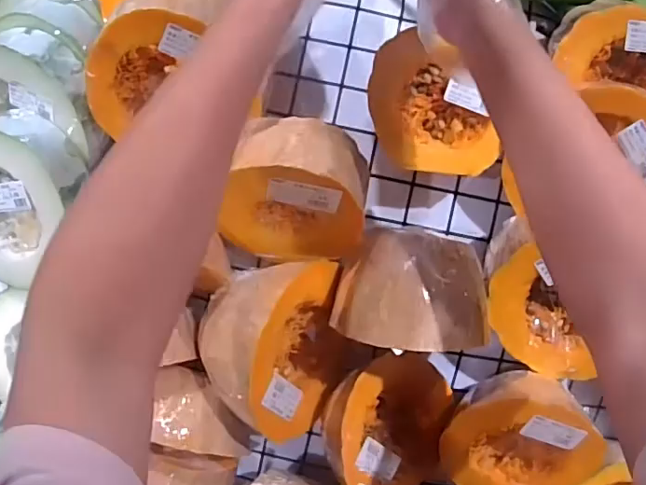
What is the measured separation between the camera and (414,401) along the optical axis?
0.567 m

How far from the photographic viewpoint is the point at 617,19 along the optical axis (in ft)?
1.479

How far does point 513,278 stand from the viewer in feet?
1.653

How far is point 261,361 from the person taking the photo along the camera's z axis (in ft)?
1.489

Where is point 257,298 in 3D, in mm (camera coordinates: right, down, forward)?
(-54, 47, 471)

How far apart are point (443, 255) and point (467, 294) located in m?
0.039

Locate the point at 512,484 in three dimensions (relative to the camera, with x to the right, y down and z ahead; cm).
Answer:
(19.6, 26.4, 54.7)

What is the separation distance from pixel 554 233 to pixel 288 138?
0.230 metres

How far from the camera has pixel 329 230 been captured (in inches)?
19.87

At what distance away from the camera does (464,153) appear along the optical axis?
0.521m

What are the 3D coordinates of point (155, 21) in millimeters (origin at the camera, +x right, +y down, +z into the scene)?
(-139, -176, 427)

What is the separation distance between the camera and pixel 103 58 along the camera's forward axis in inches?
17.68

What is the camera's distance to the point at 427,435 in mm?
578

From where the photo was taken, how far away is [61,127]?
51.1 centimetres
